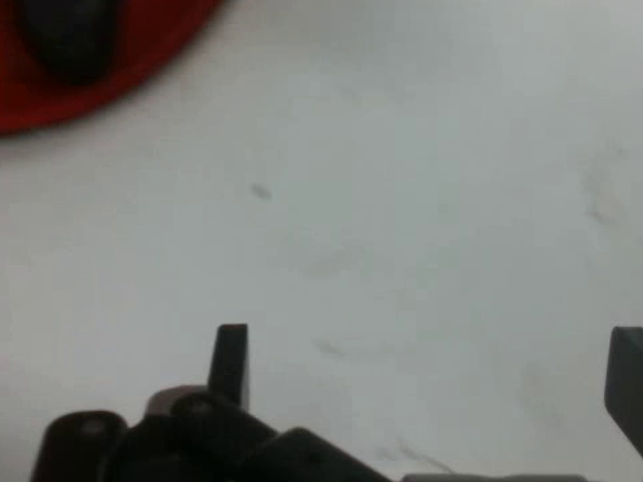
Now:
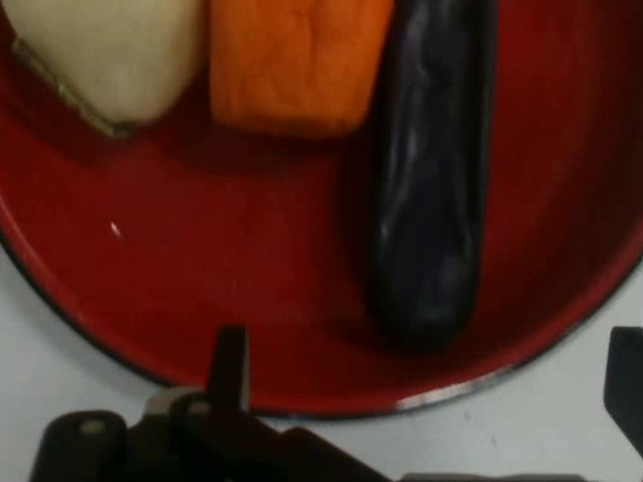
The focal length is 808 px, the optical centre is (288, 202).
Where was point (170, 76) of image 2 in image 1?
out of view
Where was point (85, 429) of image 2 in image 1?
on the gripper
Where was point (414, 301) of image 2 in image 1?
[57, 40]
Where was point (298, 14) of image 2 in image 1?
out of view
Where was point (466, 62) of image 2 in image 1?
out of view
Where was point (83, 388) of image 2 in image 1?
out of view
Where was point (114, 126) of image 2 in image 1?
out of view
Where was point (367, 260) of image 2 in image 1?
[20, 10]
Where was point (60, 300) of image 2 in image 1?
out of view
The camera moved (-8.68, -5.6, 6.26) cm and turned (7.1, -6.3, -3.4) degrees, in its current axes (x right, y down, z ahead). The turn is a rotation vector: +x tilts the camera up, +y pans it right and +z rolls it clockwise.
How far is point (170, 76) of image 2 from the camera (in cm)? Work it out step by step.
Same point in image 1: out of view, so can't triangulate
Depth ≈ 25.4 cm
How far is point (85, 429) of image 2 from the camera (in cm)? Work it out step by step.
Same point in image 1: it moves with the camera, so can't triangulate
Depth ≈ 12.2 cm
